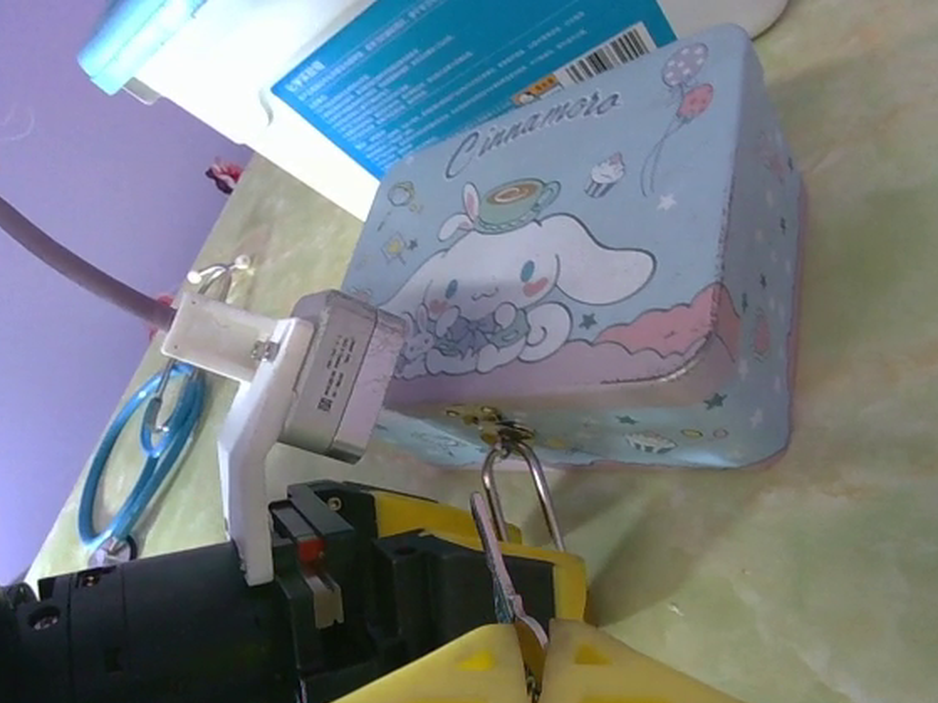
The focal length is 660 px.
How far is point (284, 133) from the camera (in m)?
0.354
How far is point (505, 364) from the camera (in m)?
0.203
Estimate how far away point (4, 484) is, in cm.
61.1
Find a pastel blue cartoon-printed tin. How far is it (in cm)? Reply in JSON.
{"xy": [584, 259], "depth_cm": 20.1}
